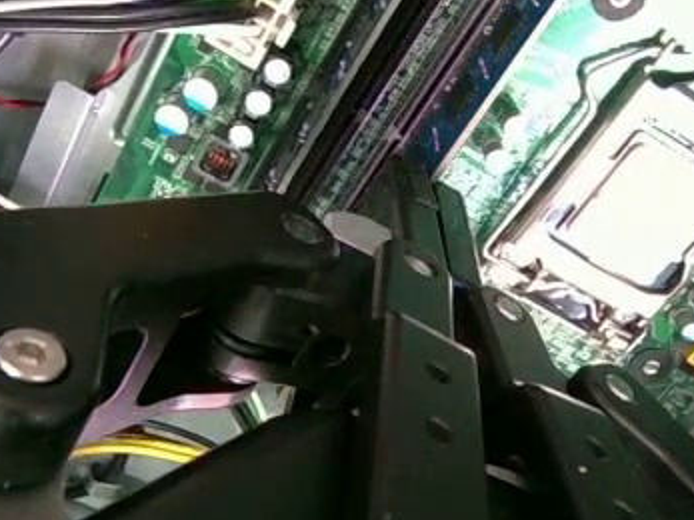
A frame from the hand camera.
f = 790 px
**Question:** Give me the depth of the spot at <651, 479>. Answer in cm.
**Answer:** The depth is 10.6 cm.

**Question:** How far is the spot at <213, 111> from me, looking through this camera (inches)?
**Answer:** Its depth is about 7.3 in.

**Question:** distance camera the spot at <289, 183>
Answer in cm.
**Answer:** I'd estimate 18.6 cm.

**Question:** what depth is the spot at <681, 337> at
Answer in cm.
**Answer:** 21.5 cm or so.

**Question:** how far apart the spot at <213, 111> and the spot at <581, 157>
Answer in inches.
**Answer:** I'd say 3.5 in.

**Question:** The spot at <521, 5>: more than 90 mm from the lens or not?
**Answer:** yes

